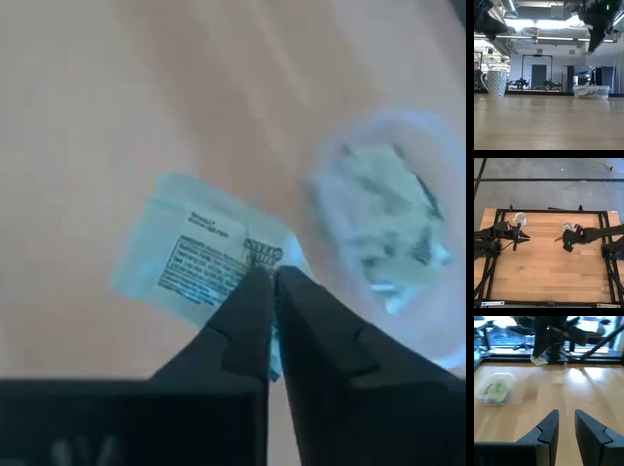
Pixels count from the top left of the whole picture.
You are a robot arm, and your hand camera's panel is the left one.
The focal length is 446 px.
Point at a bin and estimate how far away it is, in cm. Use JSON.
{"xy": [465, 296], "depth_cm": 29.7}
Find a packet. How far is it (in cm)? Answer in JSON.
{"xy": [192, 254], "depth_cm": 10.2}
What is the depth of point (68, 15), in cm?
26.1
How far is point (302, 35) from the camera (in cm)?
29.9
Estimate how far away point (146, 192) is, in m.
0.255
